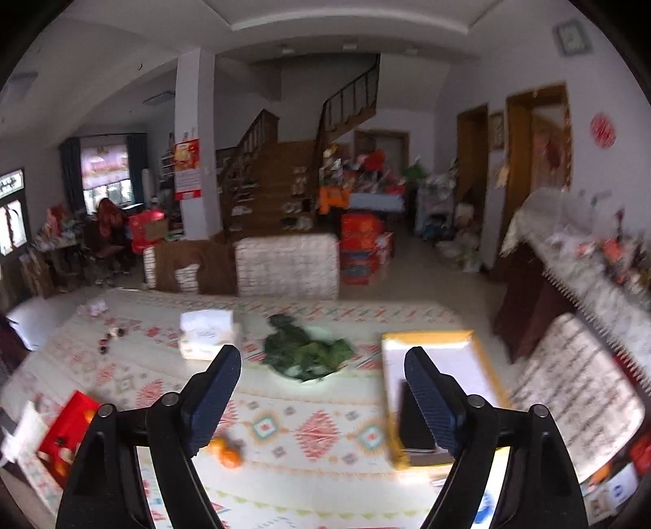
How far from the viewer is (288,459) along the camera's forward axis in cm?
31.6

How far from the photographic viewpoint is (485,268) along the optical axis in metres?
2.542

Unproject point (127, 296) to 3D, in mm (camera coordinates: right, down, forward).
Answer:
(-781, 64, 781)

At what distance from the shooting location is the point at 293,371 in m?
0.473

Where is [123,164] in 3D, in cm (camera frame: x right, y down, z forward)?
(-506.1, -297.5, 435.8)

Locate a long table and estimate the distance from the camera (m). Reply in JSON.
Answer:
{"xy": [309, 411], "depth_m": 0.405}

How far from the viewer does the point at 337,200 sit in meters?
2.541

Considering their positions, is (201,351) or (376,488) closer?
(376,488)

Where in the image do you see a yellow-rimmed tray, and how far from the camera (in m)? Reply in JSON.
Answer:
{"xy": [484, 362], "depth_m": 0.440}

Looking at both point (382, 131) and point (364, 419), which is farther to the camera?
point (382, 131)

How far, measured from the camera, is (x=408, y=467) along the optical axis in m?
0.263

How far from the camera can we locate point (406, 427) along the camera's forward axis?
347 millimetres

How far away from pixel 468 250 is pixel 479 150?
1.440 meters

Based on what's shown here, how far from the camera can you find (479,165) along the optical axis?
2635 millimetres

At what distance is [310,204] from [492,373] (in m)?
2.879

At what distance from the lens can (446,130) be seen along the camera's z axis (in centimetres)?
324.5

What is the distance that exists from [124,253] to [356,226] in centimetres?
322.0

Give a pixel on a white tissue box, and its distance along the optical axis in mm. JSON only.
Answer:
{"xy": [206, 334], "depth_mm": 508}

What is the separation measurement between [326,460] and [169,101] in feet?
21.794

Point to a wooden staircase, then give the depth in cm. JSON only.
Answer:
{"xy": [285, 163], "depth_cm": 377.2}

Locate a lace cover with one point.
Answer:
(597, 286)

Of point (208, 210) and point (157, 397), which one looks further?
point (208, 210)
